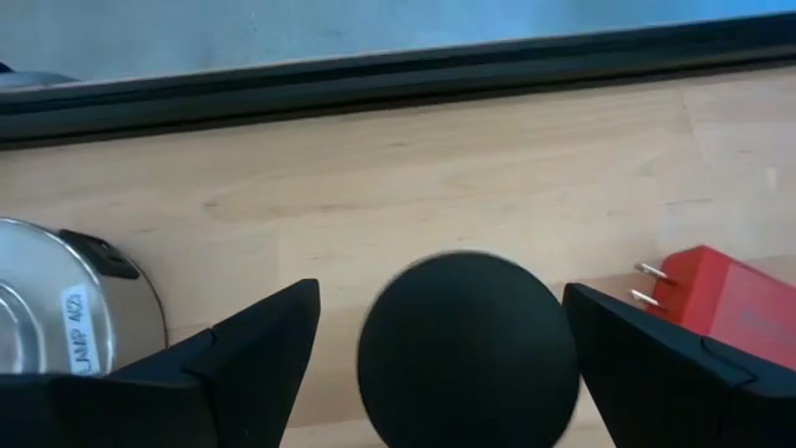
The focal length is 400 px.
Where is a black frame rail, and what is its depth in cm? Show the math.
Position in the image: (398, 80)
Endpoints: (395, 52), (400, 105)
Apparent size = sqrt((400 - 395)**2 + (105 - 52)**2) = 53 px
True size ~ 2.5 cm
Distance from the camera = focal length * true size / apparent size = 400 * 2.5 / 53 = 18.9 cm
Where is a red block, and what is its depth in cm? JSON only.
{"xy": [734, 299], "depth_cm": 15.3}
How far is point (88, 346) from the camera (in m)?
0.141
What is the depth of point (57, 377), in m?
0.036
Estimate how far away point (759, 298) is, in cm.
15.3
